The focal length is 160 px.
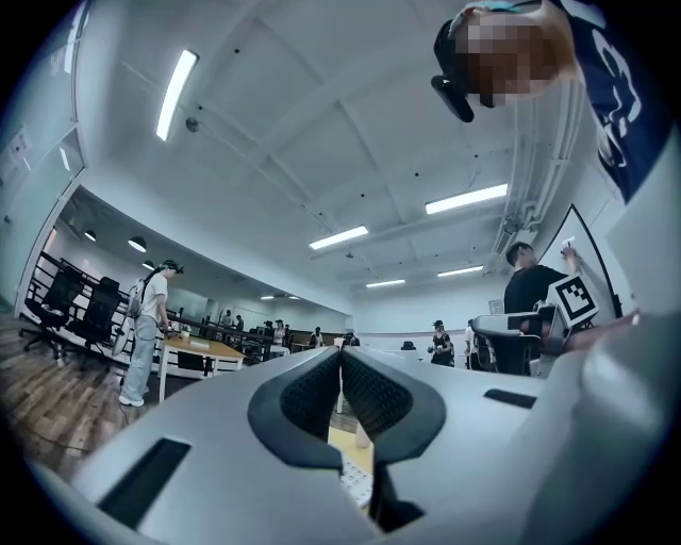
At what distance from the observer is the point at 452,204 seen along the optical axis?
6.427 ft

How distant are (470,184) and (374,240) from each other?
2.484 meters

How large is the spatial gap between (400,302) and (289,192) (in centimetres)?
503.6

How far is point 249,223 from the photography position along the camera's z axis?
349.9cm

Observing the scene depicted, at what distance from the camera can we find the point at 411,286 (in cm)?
566.8

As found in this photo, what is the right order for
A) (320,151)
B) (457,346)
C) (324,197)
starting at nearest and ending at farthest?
1. (320,151)
2. (324,197)
3. (457,346)

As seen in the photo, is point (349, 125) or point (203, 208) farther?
point (203, 208)

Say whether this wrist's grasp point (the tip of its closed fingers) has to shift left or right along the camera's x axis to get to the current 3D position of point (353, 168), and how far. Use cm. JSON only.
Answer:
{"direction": "right", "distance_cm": 24.7}

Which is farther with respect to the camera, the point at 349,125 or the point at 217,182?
the point at 217,182

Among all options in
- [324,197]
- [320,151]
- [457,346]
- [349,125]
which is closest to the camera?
[349,125]

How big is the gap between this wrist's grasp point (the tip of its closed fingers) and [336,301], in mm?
5918

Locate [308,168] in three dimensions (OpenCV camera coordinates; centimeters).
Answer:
(-59.4, -188.9, 269.8)

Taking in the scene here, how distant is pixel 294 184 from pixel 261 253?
1806 mm

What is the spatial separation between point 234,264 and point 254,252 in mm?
610

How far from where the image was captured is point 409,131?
1905mm

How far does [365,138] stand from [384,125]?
0.364 m

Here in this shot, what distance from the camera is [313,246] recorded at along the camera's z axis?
3.204 m

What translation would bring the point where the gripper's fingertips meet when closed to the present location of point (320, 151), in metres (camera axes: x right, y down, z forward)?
(-0.334, -2.081, 2.286)

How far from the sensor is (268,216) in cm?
383.7

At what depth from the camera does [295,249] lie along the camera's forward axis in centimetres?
470.3

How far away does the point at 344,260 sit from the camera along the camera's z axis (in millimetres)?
5289

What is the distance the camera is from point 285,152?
2400mm

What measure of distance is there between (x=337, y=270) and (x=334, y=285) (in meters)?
0.580

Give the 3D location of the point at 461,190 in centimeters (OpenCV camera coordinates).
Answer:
(242.8, -159.1, 257.4)

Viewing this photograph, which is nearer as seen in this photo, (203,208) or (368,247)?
(203,208)

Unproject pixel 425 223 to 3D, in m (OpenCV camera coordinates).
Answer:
(1.972, -1.076, 3.392)

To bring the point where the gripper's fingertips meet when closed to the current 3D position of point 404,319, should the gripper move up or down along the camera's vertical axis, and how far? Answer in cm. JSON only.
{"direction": "down", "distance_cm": 174.9}
